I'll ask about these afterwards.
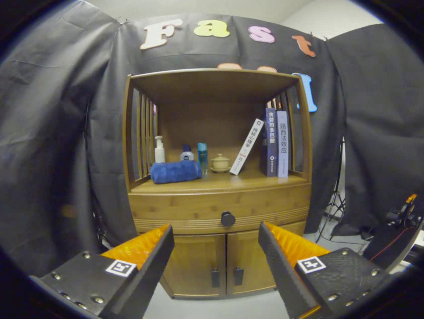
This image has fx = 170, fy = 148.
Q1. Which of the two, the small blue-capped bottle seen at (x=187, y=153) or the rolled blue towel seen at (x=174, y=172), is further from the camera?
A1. the small blue-capped bottle

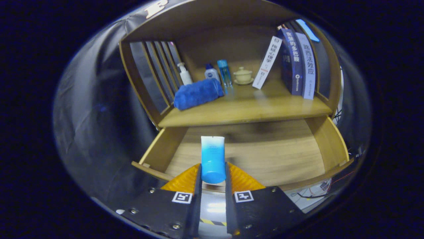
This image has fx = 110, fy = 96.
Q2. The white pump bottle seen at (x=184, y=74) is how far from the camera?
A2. 17.1 inches

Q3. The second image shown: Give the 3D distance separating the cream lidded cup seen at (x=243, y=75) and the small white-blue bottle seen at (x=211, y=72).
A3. 5.9 inches

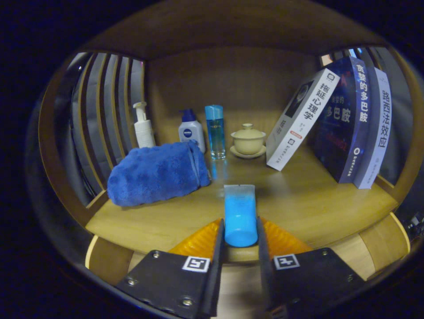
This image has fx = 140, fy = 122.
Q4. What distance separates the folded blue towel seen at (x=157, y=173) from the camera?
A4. 7.8 inches

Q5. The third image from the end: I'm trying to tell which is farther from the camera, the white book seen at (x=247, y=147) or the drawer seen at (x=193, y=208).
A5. the white book

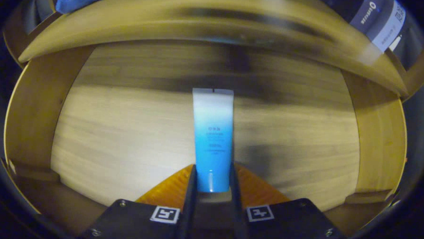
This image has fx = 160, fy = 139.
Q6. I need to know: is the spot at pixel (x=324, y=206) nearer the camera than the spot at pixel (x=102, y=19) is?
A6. no

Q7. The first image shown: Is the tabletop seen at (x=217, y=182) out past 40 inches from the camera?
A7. no

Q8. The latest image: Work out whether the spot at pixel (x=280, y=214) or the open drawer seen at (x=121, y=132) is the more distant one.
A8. the open drawer seen at (x=121, y=132)

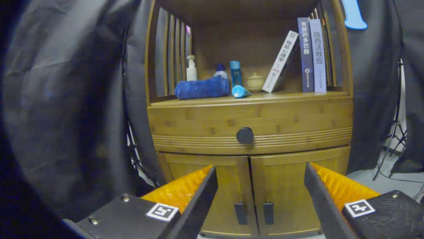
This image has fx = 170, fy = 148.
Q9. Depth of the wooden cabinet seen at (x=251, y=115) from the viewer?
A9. 15.4 inches

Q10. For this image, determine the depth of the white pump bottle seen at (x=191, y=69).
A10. 27.2 inches

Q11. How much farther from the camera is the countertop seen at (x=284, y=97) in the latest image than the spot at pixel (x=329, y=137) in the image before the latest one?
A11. 7.8 inches

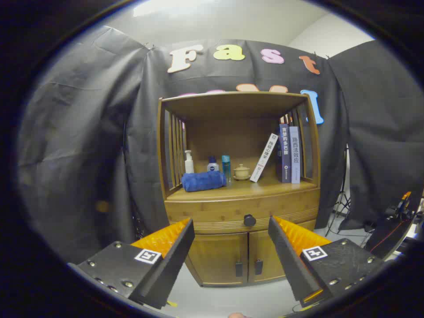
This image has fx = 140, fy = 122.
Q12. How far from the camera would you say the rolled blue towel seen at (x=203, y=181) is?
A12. 21.4 inches

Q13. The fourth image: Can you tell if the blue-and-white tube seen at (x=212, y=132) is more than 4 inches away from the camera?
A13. yes

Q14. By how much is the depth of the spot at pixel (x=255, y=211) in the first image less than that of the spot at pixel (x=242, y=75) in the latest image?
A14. 14.2 inches

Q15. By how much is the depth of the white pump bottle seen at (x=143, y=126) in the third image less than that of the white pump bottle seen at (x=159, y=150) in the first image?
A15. 13.8 inches

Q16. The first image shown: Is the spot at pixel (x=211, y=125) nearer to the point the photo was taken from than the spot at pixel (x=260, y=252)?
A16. no

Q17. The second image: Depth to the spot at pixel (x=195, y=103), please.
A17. 13.4 inches

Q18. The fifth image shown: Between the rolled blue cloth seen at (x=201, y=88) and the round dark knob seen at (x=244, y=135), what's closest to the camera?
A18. the round dark knob

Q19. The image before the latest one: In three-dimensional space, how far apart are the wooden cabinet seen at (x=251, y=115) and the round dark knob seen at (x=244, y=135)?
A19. 2.3 inches

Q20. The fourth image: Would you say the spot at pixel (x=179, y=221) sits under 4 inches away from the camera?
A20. yes

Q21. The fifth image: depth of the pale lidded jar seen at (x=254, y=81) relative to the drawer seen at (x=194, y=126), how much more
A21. 7.1 inches

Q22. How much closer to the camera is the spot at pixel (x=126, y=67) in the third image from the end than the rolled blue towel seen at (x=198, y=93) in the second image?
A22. 5.4 inches

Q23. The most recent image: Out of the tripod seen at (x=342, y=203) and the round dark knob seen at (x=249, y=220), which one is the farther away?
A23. the tripod

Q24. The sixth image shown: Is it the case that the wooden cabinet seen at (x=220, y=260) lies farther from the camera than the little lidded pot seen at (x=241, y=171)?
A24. no

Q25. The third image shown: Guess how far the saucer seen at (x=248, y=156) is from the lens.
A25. 12.5 inches

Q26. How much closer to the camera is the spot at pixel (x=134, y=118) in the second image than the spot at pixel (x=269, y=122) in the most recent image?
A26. 6.3 inches

